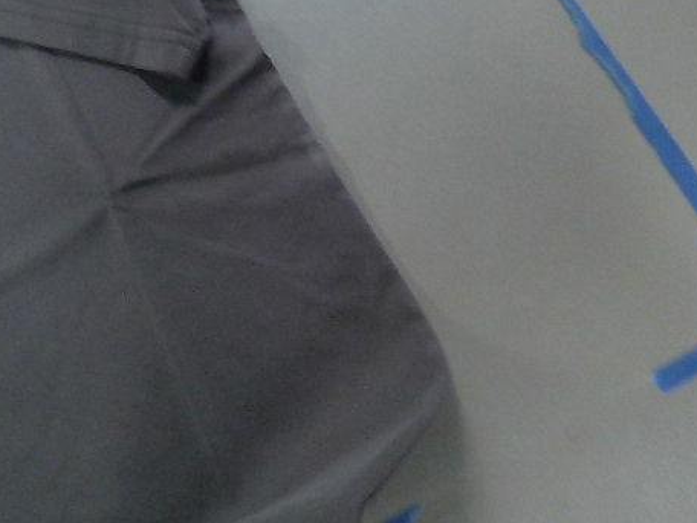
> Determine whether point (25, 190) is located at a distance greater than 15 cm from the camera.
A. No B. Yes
B.
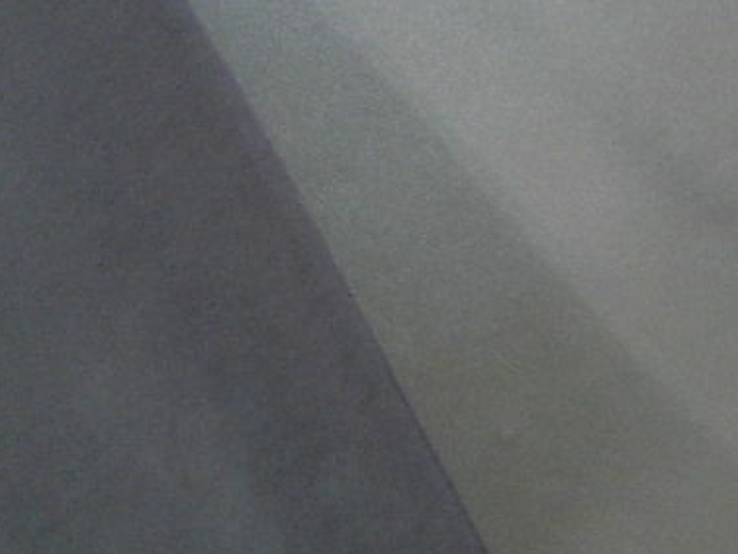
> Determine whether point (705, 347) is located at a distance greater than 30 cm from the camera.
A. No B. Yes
A.
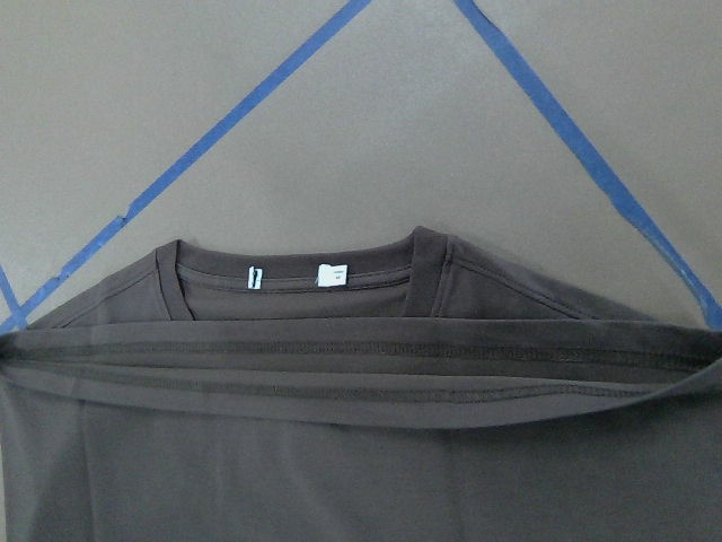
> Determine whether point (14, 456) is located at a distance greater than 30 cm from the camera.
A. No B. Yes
B.
